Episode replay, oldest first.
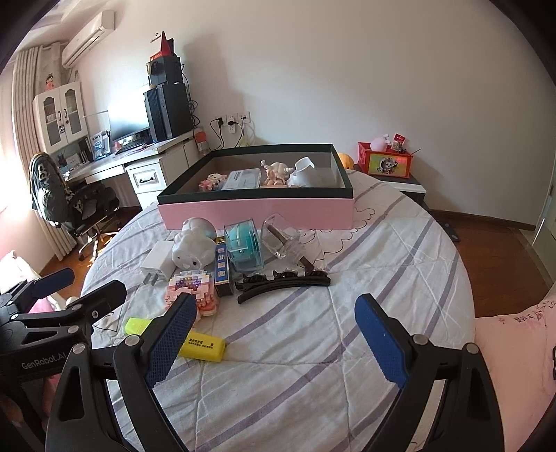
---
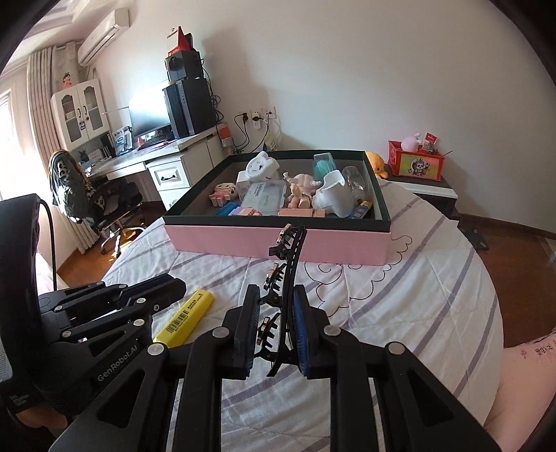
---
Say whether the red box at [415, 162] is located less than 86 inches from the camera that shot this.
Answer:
yes
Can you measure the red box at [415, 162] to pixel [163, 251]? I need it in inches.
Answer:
49.4
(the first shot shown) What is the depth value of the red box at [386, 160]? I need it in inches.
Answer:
43.5
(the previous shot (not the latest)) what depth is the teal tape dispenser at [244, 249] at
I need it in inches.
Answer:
8.2
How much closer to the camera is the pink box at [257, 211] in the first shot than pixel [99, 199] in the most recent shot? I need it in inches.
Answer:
38.8
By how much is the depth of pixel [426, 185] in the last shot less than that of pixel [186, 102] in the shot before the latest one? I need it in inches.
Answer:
8.6
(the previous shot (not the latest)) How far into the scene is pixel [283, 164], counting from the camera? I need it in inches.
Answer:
14.6
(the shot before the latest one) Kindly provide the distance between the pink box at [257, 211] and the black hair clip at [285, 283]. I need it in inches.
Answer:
4.3
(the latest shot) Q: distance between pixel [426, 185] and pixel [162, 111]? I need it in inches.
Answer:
71.0
